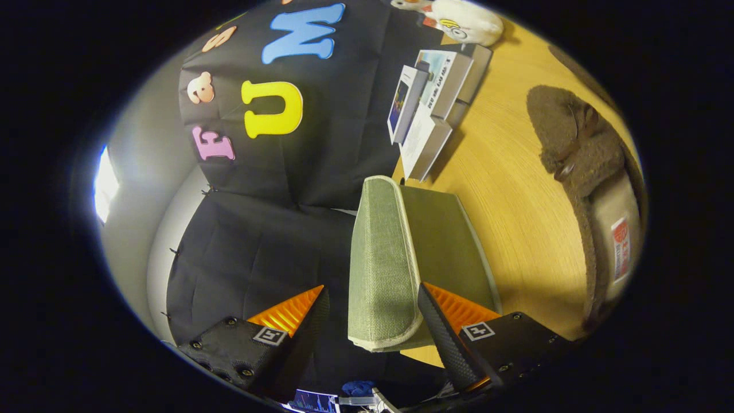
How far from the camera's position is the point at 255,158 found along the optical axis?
0.821 m

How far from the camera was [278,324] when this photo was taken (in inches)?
3.06

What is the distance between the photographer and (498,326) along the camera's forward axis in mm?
60

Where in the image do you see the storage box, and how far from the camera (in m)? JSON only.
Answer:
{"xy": [453, 252], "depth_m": 0.229}

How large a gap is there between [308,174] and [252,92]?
0.580 m

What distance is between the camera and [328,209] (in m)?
1.079

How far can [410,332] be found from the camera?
0.442 feet

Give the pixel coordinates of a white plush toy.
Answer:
(464, 20)

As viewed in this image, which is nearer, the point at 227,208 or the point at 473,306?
the point at 473,306

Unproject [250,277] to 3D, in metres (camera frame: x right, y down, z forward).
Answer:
(-0.589, 0.353, 0.724)

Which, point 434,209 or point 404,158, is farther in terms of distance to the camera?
point 404,158

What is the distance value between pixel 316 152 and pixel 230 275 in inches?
32.37

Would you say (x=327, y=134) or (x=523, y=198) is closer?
(x=523, y=198)

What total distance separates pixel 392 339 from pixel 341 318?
29.18 inches

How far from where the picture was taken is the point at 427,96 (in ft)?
0.979

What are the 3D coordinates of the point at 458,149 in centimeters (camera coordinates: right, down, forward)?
(16.6, -14.1, 31.8)

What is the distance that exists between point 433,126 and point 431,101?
2.68 inches

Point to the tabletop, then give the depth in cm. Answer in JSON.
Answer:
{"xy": [516, 189], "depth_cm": 18.2}

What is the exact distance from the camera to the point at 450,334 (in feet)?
0.228

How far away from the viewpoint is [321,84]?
0.521 metres
